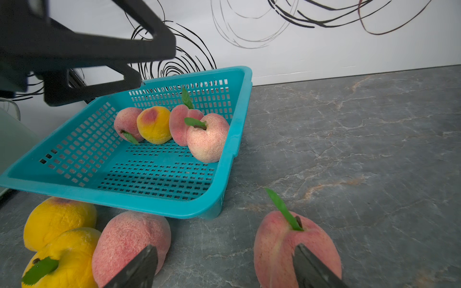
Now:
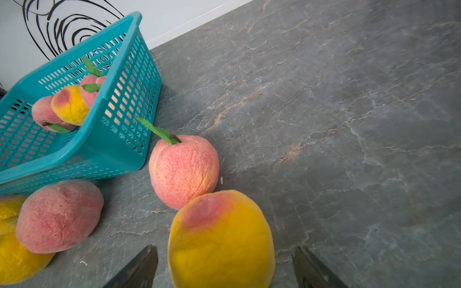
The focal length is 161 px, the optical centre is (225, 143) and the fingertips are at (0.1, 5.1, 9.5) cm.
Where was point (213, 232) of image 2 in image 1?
out of view
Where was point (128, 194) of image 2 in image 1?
[196, 244]
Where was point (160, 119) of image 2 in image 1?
[236, 166]
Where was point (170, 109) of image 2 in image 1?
[248, 159]
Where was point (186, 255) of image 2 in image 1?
out of view
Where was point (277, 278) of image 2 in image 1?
out of view
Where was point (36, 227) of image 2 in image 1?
[119, 263]
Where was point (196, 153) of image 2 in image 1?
[331, 255]
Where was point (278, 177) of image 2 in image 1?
out of view
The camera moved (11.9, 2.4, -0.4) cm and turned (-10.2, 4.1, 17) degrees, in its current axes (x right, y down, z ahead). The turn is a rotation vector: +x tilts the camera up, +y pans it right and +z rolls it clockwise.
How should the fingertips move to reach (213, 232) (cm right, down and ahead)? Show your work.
In image 1: out of view, so can't triangulate
Depth ≈ 9.4 cm
Right of the camera ≈ -0.7 cm
Down from the camera ≈ 4.9 cm
From the fingertips = (right, down, depth) − fingertips = (-0.7, 4.9, 9.4) − (0.1, 5.1, 9.5) = (-0.8, -0.2, -0.1) cm
Would the fingertips close on that exact spot? yes
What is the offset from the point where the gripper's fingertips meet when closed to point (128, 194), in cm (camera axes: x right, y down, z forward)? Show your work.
In image 1: (196, 244)
Lens distortion: small
Without the rotation = (196, 244) rotated by (10.2, -4.1, -17) degrees = (212, 214)
Parallax in x = 212 − 128 = 84 px
Pixels from centre = 212 − 225 = -13 px
Depth = (focal length × move right − pixels from centre × move ahead) / parallax = (161 × 11.9 − (-13) × (-0.4)) / 84 = (1915.9 − 5.2) / 84 = 1910.7 / 84 = 22.7 cm
Right of the camera ≈ -13.7 cm
Down from the camera ≈ 6.8 cm
From the fingertips = (right, down, depth) − fingertips = (-13.7, 6.8, 22.7) − (0.1, 5.1, 9.5) = (-13.8, 1.7, 13.2) cm
Would the fingertips close on that exact spot? no
